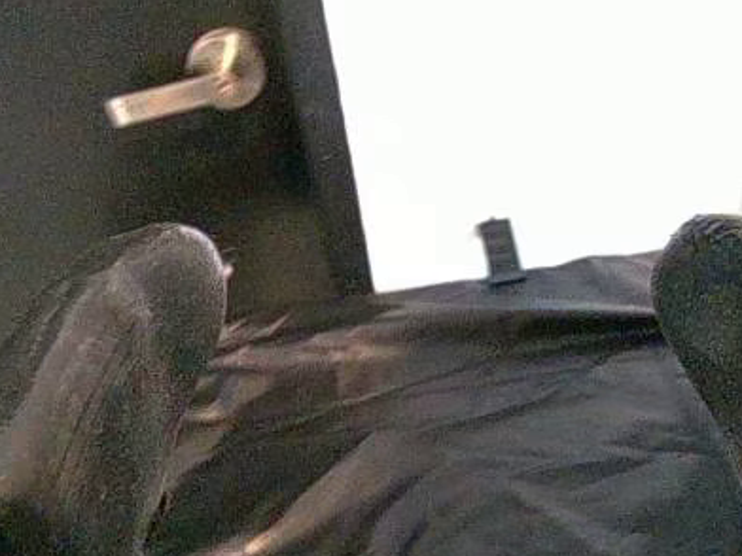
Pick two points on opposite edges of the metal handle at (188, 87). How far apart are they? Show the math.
Real size ≈ 13.7 cm
Edges: (112, 126), (260, 52)
Apparent size = sqrt((260 - 112)^2 + (126 - 52)^2) = 165 px
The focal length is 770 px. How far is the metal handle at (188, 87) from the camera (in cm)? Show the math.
Distance from the camera = focal length * real size / apparent size = 770 * 13.7 / 165 = 63.9 cm
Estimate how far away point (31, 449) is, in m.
0.060
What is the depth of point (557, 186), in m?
0.597
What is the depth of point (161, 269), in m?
0.085
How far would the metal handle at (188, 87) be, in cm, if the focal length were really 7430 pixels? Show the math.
Distance from the camera = focal length * real size / apparent size = 7430 * 13.7 / 165 = 616.9 cm
